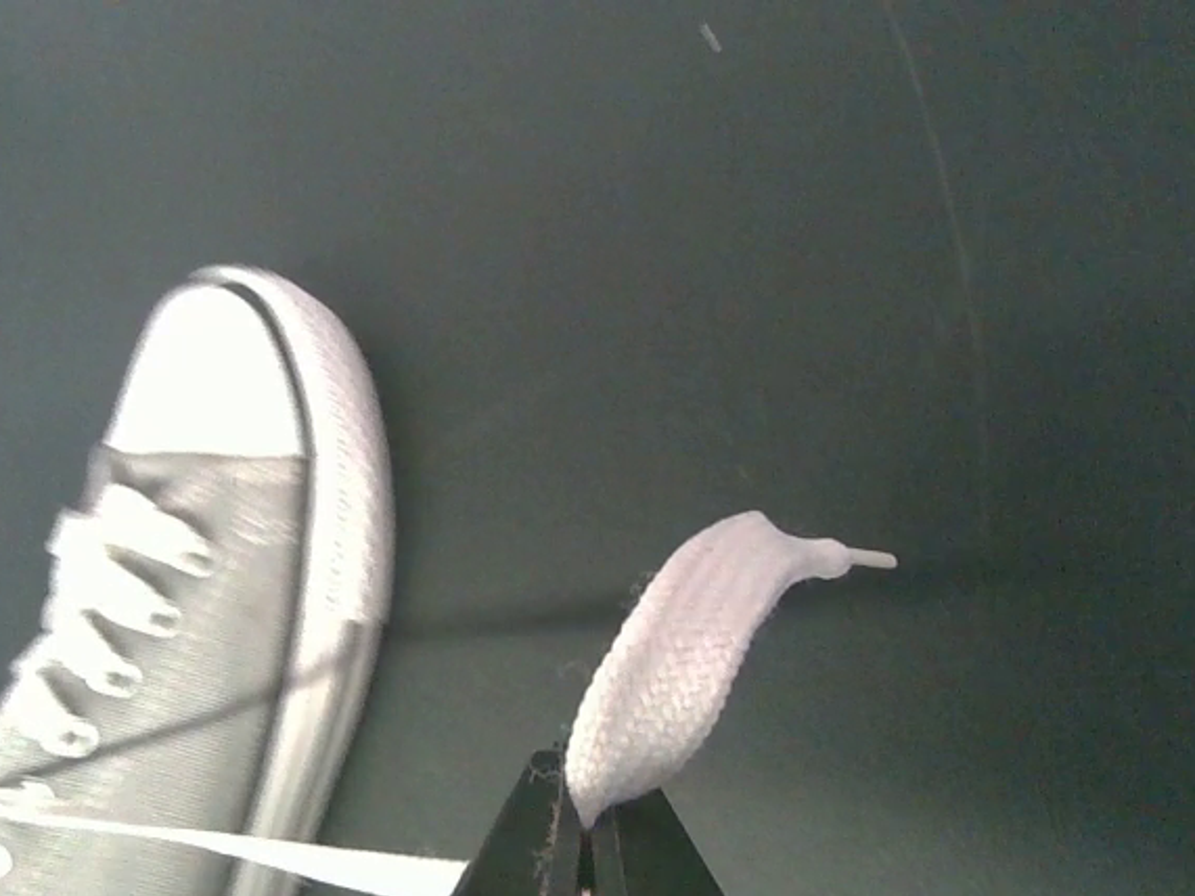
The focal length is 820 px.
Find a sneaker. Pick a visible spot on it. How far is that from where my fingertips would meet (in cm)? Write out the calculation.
Where the fingertips would meet: at (586, 790), depth ≈ 9.6 cm
Sneaker: at (187, 691), depth ≈ 19.1 cm
Ahead = object depth - fingertip depth = 19.1 - 9.6 = 9.5 cm
Right of the fingertips ≈ -9.1 cm
Down from the fingertips ≈ 1.0 cm
Total distance = √(ahead² + right² + down²) = √(9.5² + (-9.1)² + 1.0²) = 13.2 cm
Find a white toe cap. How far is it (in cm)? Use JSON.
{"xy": [210, 382], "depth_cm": 21.0}
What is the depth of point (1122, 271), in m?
0.15
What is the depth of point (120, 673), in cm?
18.8
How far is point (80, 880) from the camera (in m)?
0.18
